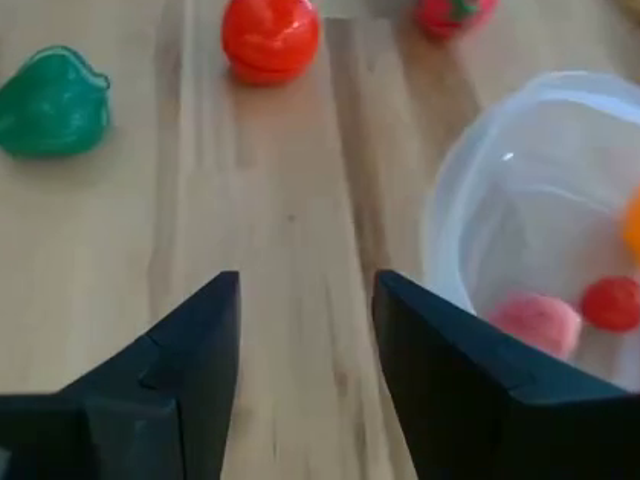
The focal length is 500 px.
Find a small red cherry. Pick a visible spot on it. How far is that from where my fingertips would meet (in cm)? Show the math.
Where the fingertips would meet: pixel (313, 293), depth ≈ 10.9 cm
Small red cherry: pixel (614, 303), depth ≈ 21.1 cm
Ahead = object depth − fingertip depth = 21.1 − 10.9 = 10.2 cm
Right of the fingertips ≈ 14.0 cm
Down from the fingertips ≈ 2.2 cm
Total distance = √(ahead² + right² + down²) = √(10.2² + 14.0² + 2.2²) = 17.5 cm
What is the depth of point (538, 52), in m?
0.32
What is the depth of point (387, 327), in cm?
9.5
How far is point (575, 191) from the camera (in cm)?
26.8
